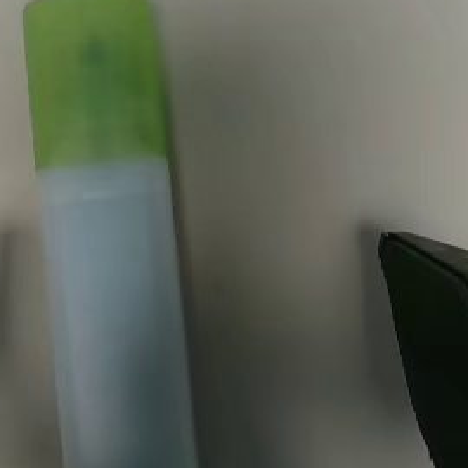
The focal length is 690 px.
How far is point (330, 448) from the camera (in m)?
0.127
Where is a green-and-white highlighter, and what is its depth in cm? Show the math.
Position in the image: (110, 305)
Opposite edges: (48, 265), (177, 254)
Size in pixels = √((177 - 48)² + (265 - 254)²) = 129 px
Real size ≈ 2.5 cm
Depth = focal length · real size / size in pixels = 690 · 2.5 / 129 = 13.4 cm
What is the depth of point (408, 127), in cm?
12.8
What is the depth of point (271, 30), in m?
0.133
